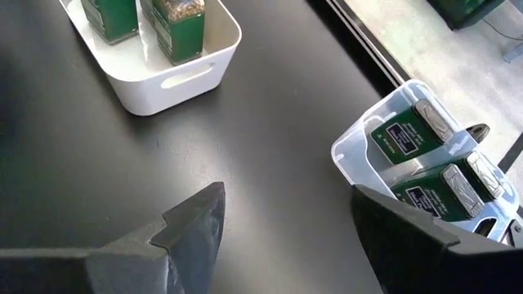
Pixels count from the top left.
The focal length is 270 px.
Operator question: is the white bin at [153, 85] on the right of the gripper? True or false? false
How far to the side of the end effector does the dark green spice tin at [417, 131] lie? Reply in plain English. My estimate is 175 mm to the right.
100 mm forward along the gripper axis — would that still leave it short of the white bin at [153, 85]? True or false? true
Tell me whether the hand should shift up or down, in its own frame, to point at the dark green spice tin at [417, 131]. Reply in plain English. Shift down.
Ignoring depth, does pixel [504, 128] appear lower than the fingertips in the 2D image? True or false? False.
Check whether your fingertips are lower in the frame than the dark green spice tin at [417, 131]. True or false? True.
